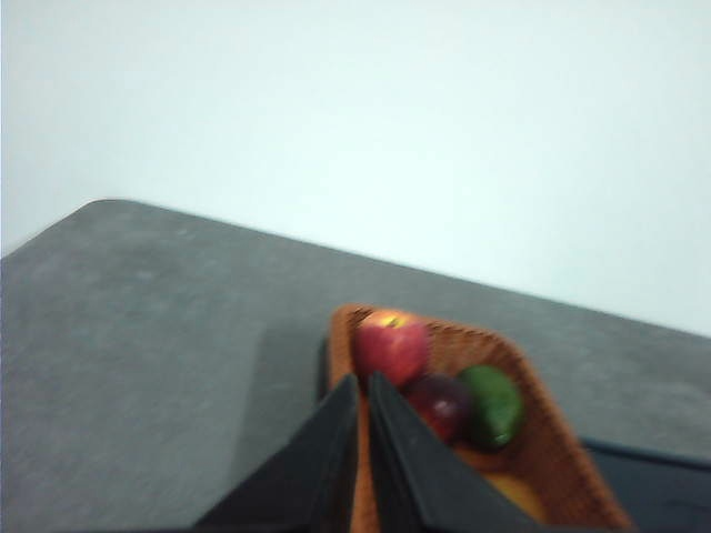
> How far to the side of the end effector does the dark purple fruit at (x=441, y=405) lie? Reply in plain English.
Something like 5.8 centimeters right.
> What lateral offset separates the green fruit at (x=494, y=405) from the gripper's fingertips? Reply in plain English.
Around 10.6 centimeters right.
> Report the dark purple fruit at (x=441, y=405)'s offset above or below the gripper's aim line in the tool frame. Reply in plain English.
16.2 centimeters down.
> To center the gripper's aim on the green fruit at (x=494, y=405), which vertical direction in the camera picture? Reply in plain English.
Down, in the camera frame.
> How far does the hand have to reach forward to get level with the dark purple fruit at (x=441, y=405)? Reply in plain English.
Roughly 21.6 centimeters.
